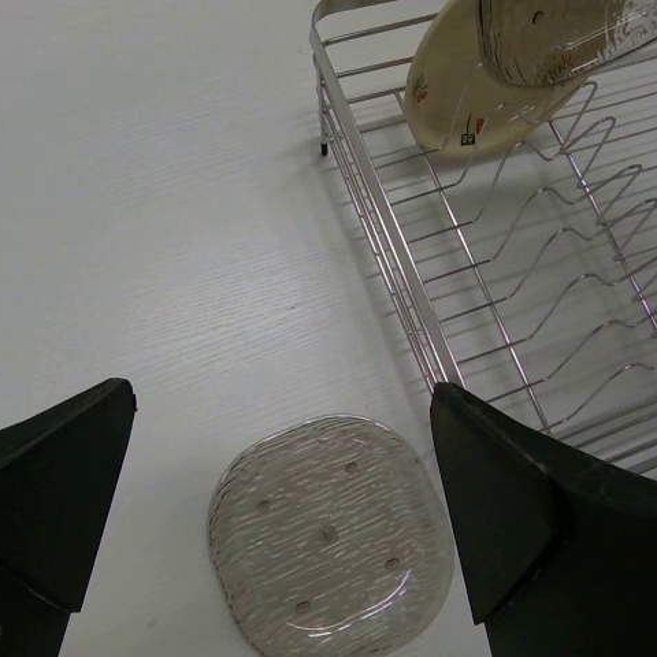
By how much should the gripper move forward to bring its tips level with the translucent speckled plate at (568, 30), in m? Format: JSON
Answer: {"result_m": 0.293}
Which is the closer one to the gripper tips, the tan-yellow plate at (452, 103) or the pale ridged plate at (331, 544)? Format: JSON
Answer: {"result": "pale ridged plate"}
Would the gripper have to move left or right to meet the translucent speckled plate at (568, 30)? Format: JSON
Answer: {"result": "right"}
